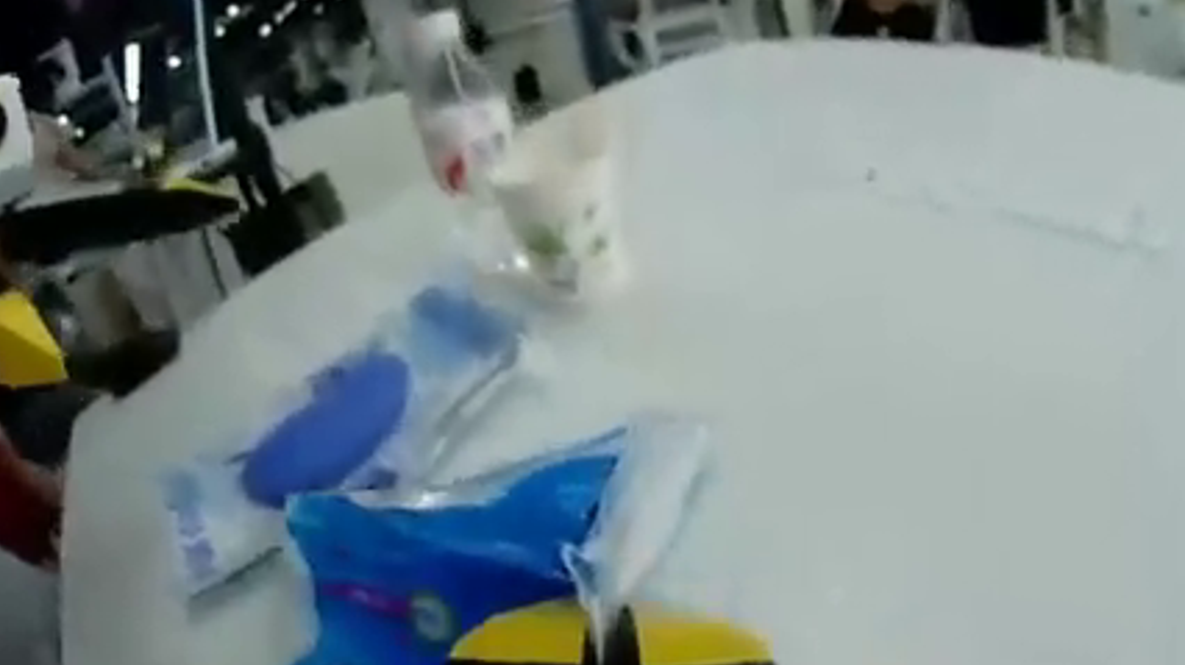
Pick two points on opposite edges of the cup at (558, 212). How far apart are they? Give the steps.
Actual size ≈ 5.8 cm
Endpoints: (506, 218), (616, 206)
Size in pixels = sqrt((616 - 506)^2 + (218 - 206)^2) = 111 px
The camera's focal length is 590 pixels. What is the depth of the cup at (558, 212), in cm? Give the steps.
Distance = focal length * actual size / size in pixels = 590 * 5.8 / 111 = 30.8 cm
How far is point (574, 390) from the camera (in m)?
0.269
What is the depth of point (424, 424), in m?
0.256
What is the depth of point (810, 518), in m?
0.182
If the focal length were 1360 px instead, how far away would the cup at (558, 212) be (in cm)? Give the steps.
Distance = focal length * actual size / size in pixels = 1360 * 5.8 / 111 = 71.1 cm
